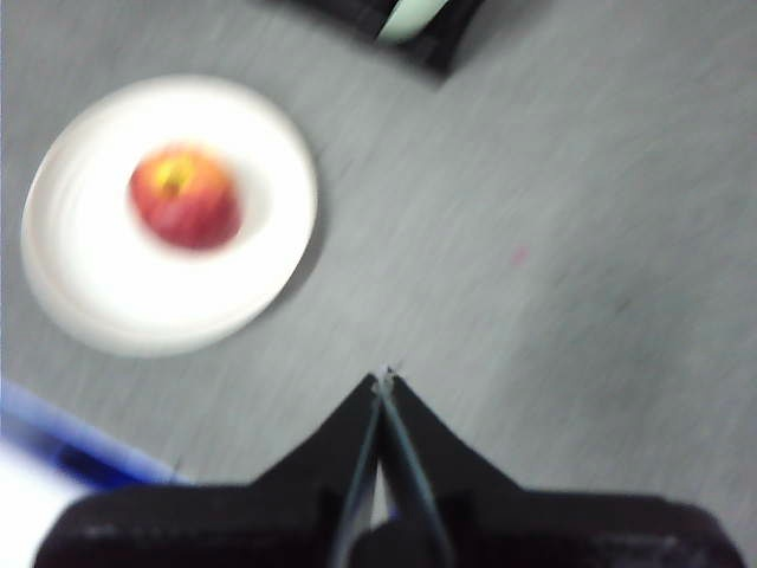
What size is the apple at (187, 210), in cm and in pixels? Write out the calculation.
Actual size ≈ 6.9 cm
Opposite edges: (171, 146), (197, 249)
Size in the image = √((197 − 171)² + (249 − 146)²) = 106 px
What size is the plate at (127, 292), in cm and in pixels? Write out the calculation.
Actual size ≈ 23.7 cm
Opposite edges: (102, 348), (234, 84)
Size in the image = √((234 − 102)² + (348 − 84)²) = 295 px
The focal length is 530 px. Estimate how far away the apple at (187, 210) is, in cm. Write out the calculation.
Distance from the camera = focal length × actual size ÷ size in the image = 530 × 6.9 ÷ 106 = 34.5 cm
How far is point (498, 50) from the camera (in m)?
0.48
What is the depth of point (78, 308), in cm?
36.9
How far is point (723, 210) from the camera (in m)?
0.45
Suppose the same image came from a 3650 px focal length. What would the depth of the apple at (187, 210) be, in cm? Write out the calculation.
Distance from the camera = focal length × actual size ÷ size in the image = 3650 × 6.9 ÷ 106 = 237.6 cm
